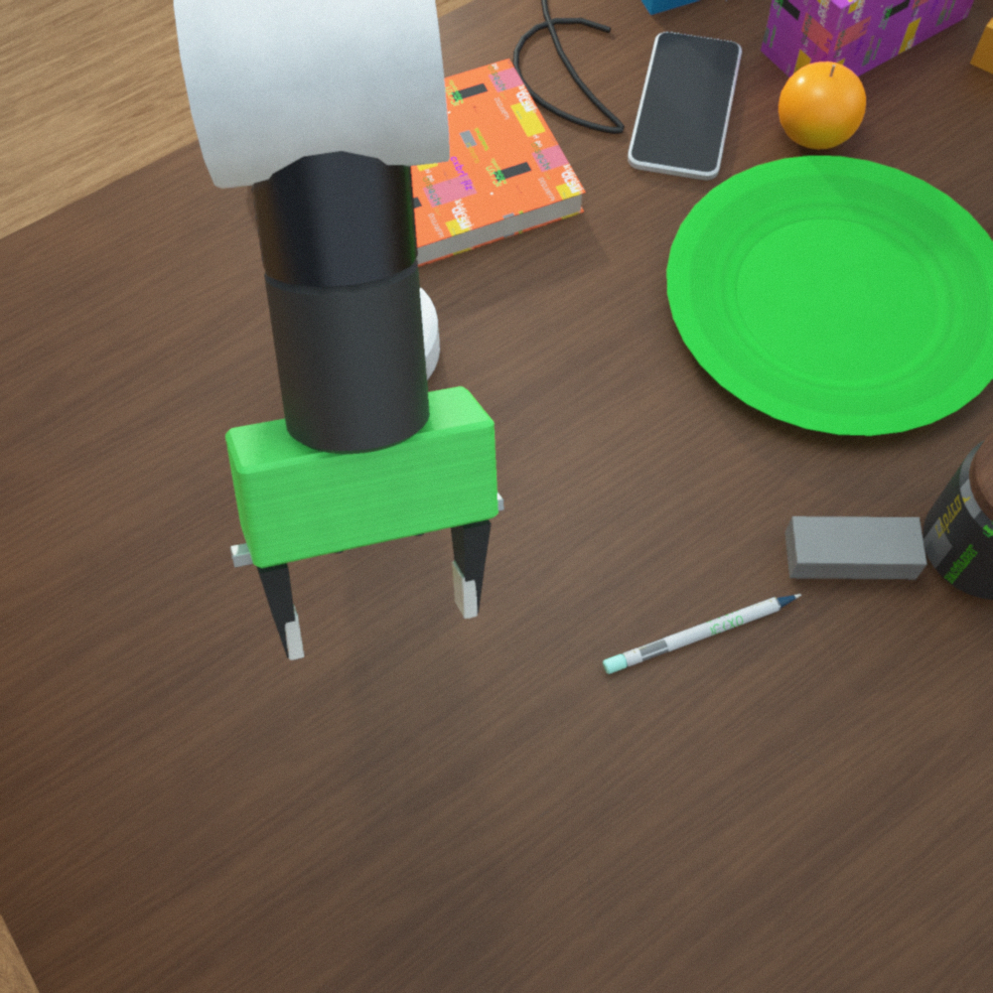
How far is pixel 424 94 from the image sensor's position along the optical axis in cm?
38.5

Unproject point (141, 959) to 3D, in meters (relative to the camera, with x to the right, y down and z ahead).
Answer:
(-0.201, 0.262, 0.676)

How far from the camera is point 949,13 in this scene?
0.98 m

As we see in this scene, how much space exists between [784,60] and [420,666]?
23.00 inches

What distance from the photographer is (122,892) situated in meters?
0.69

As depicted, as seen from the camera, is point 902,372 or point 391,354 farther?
point 902,372

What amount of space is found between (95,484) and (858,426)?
0.52 m

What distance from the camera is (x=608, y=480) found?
81.1 centimetres

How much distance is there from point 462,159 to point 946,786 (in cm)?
56.0

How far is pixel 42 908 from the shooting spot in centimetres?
69.0

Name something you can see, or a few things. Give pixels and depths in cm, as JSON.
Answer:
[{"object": "plate", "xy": [836, 295], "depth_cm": 87.3}]

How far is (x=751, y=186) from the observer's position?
909mm

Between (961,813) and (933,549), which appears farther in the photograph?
(933,549)

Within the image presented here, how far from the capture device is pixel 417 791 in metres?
0.72

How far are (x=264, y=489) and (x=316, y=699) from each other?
316 millimetres

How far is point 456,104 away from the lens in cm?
94.0

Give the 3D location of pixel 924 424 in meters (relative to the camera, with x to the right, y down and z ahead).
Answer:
(0.290, -0.049, 0.809)

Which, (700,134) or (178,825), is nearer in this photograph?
(178,825)
